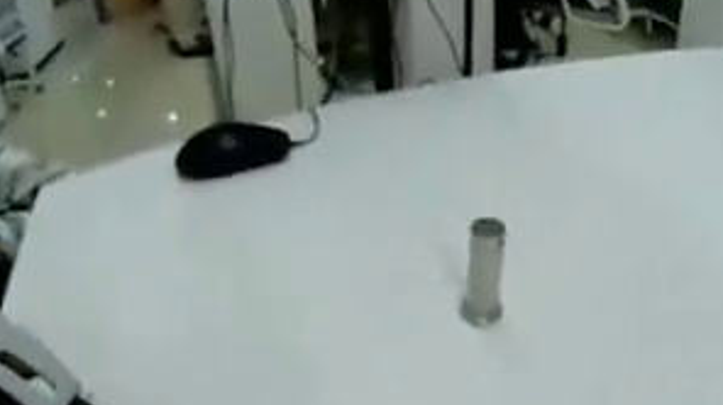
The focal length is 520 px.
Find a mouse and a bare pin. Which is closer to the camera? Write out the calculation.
Mouse: at (225, 147), depth ≈ 45.1 cm
Bare pin: at (487, 272), depth ≈ 27.7 cm
Depths: 27.7 < 45.1
Closer: bare pin
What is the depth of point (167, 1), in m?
3.275
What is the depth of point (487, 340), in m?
0.289
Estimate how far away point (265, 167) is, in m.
0.467
